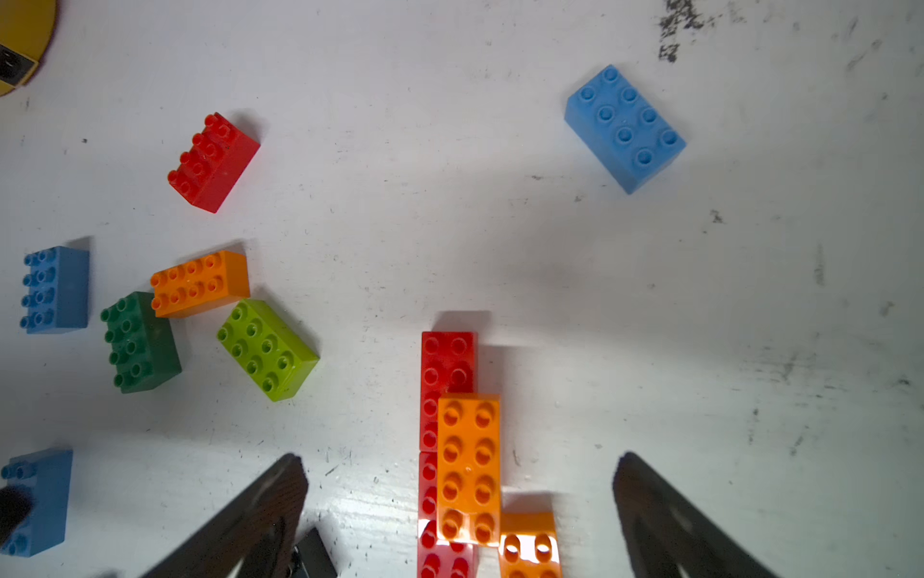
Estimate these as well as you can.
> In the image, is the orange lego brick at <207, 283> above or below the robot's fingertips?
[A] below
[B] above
[B] above
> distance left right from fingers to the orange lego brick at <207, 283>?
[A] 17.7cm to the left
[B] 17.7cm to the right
[A] 17.7cm to the left
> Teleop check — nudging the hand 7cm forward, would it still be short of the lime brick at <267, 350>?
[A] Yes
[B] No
[A] Yes
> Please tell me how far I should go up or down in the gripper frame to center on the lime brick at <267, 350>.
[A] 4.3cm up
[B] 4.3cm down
[B] 4.3cm down
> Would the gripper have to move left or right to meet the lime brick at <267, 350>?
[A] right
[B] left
[B] left
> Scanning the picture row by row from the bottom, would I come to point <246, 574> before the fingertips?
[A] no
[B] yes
[B] yes
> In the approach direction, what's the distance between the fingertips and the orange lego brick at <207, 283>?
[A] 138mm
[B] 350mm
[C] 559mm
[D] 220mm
[A] 138mm
